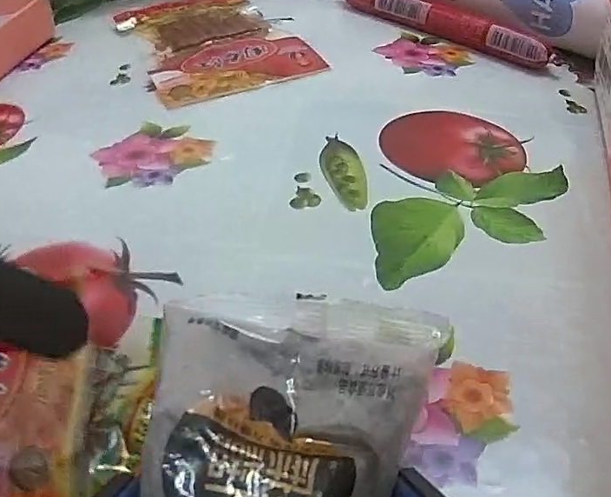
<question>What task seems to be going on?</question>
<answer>The gripper seems to be picking up or moving packaged snacks on a table.</answer>
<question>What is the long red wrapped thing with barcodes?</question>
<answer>It looks like a packaged sausage stick.</answer>
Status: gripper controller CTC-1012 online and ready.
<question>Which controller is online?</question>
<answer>The controller online is CTC-1012.</answer>
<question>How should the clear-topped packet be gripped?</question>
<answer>Gently, without crushing or tearing it.</answer>
<question>What is the true 3D distance from the red sausage stick at (452, 23) to the spot at (218, 41)? (in inches) Leave out the unit.</question>
<answer>5.7</answer>
